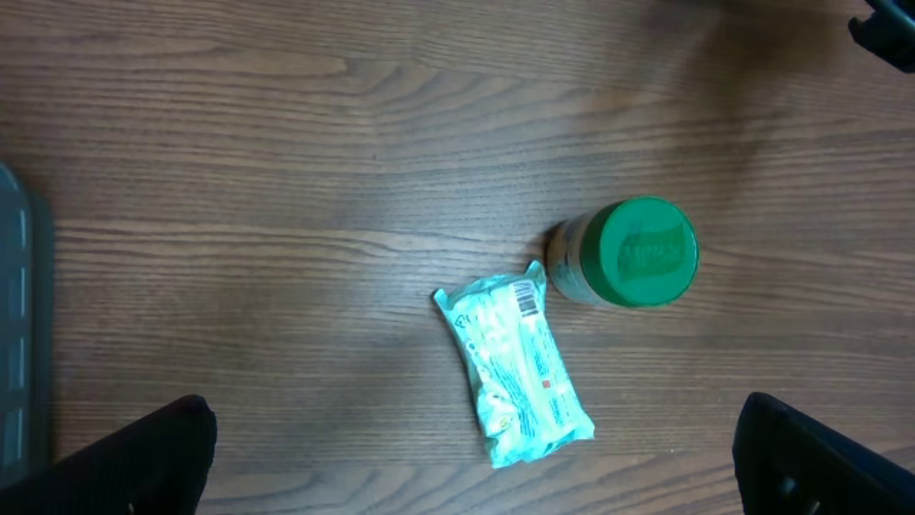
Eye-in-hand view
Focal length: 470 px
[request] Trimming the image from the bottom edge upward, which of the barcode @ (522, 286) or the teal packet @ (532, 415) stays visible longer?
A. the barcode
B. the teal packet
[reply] A. the barcode
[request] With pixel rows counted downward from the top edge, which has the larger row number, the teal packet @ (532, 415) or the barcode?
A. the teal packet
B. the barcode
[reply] A. the teal packet
